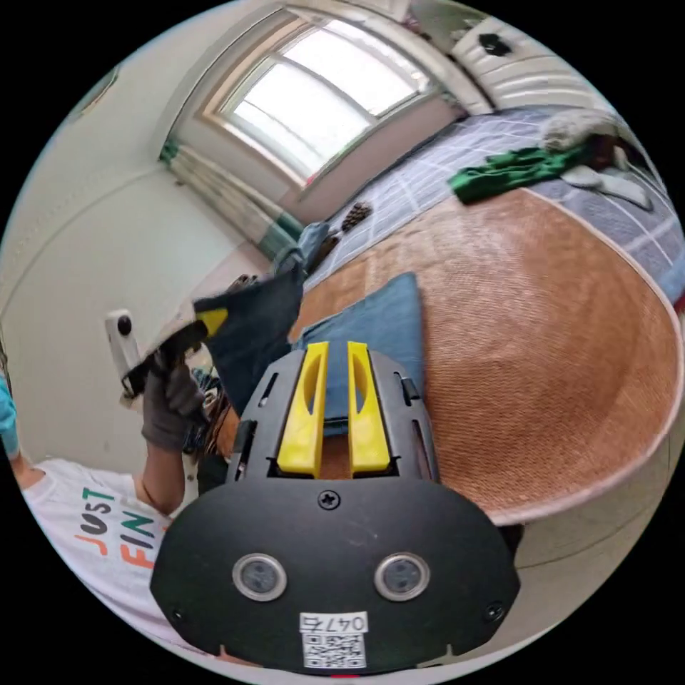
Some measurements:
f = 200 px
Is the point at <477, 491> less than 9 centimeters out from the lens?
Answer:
no
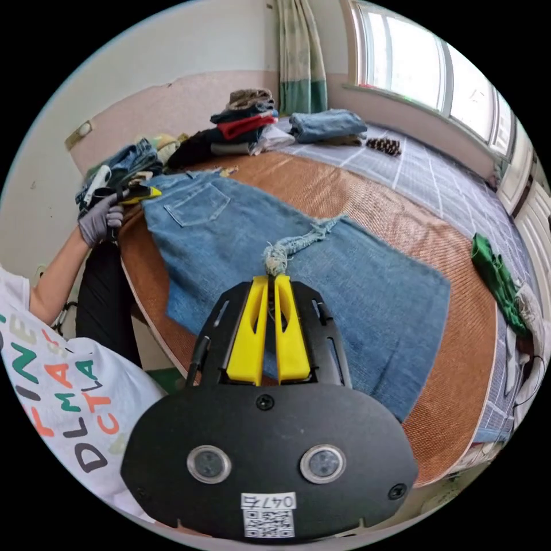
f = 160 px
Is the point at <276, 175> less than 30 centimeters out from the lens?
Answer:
no
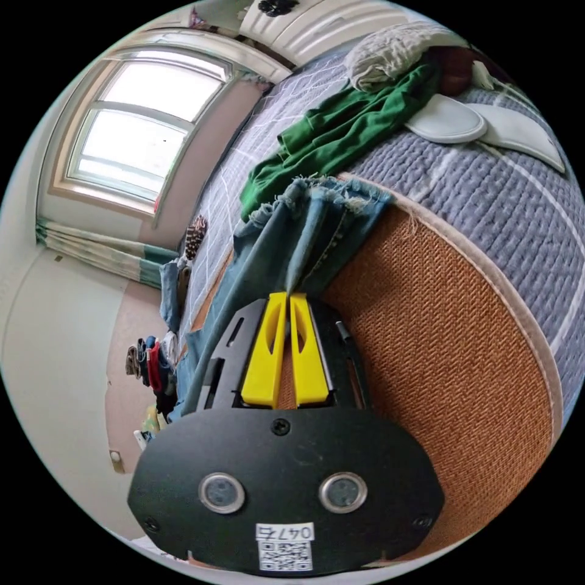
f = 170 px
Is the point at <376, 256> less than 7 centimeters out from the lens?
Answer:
no
